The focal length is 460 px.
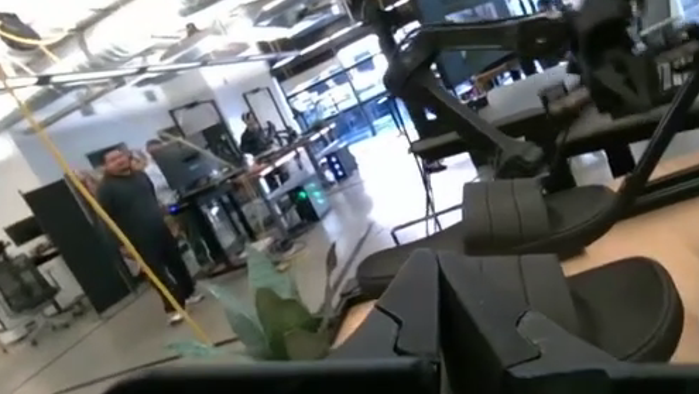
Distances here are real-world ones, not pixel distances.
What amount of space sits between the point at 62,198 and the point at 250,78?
2333 millimetres

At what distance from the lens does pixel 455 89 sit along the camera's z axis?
121.6cm

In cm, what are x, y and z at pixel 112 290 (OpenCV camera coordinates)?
(-251.4, 99.2, 513.1)

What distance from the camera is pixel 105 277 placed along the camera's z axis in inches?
200.96

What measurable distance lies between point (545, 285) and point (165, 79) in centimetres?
569.0

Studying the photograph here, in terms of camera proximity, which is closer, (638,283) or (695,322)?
(638,283)

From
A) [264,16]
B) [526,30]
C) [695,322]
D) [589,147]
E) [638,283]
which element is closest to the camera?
[638,283]

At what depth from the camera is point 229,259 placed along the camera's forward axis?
4.784 meters

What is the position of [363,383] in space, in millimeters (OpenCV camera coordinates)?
(1, 15, 36)

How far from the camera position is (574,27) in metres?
0.546

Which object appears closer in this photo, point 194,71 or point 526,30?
point 526,30

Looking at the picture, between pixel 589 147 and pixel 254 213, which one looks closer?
pixel 589 147

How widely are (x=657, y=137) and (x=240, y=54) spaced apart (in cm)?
536.4

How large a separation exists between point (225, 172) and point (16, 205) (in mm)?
2401

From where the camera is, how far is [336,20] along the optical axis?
548.6 cm

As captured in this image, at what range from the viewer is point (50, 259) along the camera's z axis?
5253 mm

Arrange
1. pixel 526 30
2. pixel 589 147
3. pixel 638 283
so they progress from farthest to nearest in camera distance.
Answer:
pixel 589 147 > pixel 526 30 > pixel 638 283

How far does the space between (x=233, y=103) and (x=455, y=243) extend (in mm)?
5317

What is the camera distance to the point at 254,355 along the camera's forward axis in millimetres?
503

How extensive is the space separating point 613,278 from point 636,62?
1.052ft

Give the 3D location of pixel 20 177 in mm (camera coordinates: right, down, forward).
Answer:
(-3536, -218, 5244)

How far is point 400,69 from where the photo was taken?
2.438ft

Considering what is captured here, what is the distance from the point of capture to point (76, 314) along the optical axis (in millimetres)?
5441
